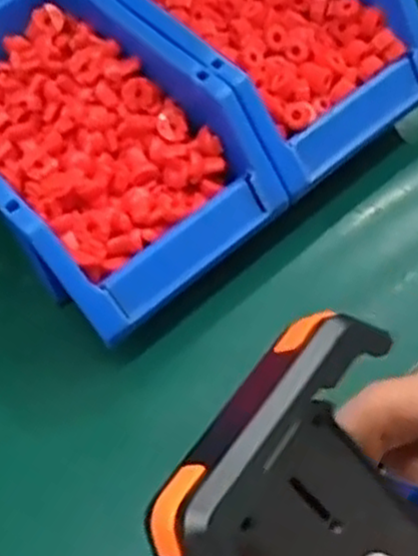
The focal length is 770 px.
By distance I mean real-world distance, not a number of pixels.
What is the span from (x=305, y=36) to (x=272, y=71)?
0.034m

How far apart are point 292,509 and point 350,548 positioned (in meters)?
0.024

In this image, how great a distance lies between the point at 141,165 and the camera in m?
0.392

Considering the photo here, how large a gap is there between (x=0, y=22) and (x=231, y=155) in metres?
0.145

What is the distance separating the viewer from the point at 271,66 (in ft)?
1.385

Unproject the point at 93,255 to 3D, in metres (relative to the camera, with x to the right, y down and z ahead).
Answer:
(-0.053, -0.009, 0.363)

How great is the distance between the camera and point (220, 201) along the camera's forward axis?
38.9cm

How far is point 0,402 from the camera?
0.389 metres

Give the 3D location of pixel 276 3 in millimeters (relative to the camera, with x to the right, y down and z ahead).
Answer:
(39, -154, 452)

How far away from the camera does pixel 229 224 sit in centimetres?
39.3

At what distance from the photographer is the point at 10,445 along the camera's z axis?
38.0 cm

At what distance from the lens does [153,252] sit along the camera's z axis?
1.237 ft

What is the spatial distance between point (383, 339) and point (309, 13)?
28.6 cm

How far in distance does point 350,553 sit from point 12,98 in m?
0.299

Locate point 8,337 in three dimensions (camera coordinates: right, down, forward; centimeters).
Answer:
(-10.4, 3.2, 40.7)

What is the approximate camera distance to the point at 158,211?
37.9 cm

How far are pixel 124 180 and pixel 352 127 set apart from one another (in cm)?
12.5

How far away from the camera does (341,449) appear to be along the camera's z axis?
0.228 m
